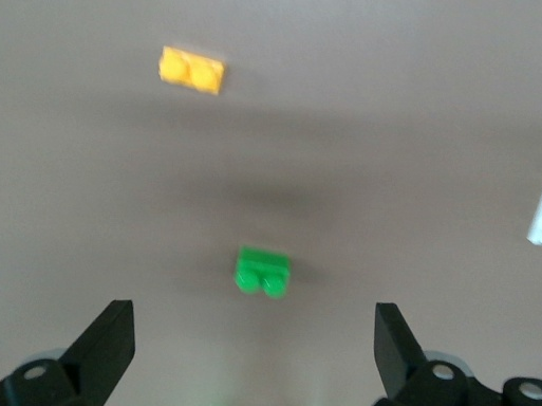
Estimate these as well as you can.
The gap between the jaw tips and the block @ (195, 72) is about 12 inches.
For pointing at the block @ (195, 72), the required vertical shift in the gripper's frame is up.
